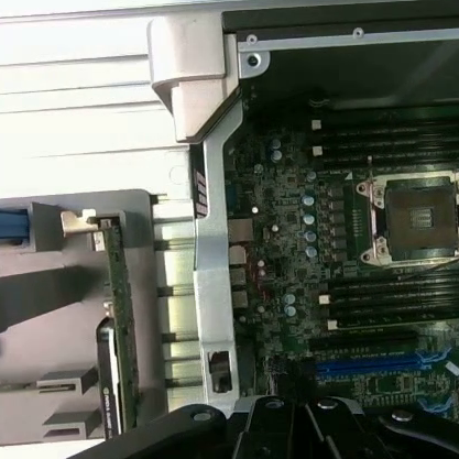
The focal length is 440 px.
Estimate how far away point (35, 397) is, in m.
0.364
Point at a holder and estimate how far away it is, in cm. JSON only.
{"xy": [59, 294], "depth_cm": 32.6}
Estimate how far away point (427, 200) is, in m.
0.351
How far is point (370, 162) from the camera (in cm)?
34.9
